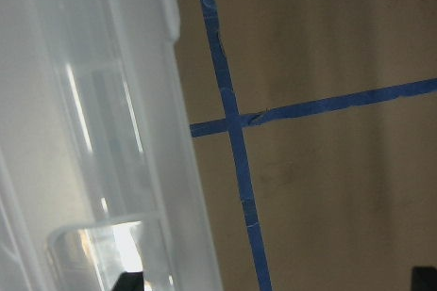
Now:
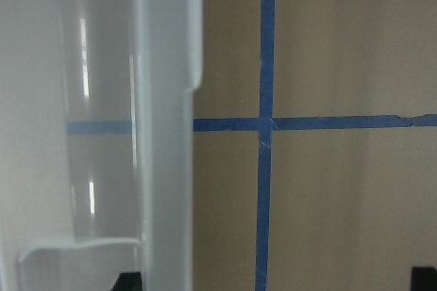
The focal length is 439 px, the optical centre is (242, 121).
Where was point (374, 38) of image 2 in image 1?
out of view
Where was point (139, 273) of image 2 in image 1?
on the gripper
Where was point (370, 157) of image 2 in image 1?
out of view
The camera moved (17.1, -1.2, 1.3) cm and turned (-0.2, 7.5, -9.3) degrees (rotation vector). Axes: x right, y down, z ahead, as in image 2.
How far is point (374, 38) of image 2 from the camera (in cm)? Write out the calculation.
In image 1: out of view, so can't triangulate
Depth ≈ 32.0 cm
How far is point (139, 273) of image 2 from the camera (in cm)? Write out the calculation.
In image 1: it moves with the camera, so can't triangulate
Depth ≈ 14.6 cm
